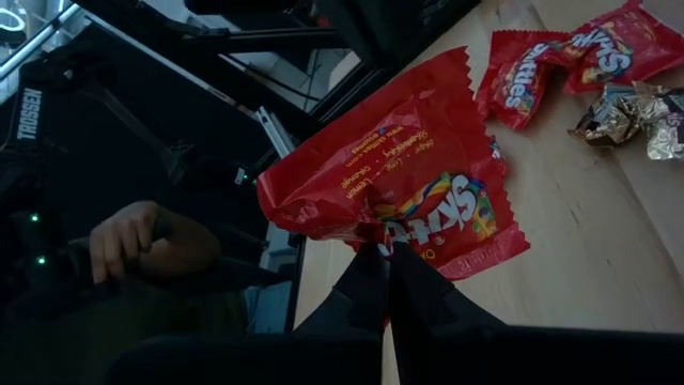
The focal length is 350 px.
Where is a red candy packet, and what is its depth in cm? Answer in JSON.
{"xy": [392, 176], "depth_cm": 10.2}
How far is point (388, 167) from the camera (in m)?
0.101
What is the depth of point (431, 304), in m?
0.066
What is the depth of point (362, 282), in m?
0.075
